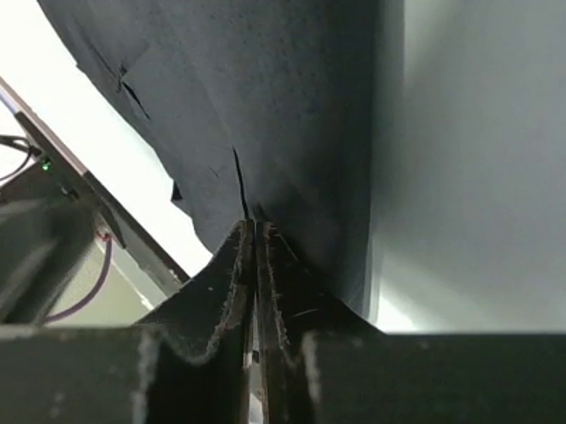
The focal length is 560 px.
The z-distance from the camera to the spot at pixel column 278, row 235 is 131 mm.
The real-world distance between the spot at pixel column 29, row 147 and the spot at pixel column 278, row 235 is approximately 557 mm.
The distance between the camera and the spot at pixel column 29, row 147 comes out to 604 mm.
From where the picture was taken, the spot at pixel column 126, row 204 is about 406 mm away.
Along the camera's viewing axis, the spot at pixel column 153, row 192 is 289 mm out.
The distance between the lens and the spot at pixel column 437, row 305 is 116 mm.
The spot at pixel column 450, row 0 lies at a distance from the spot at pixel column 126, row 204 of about 371 mm.
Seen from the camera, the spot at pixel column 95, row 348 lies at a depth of 34 mm.
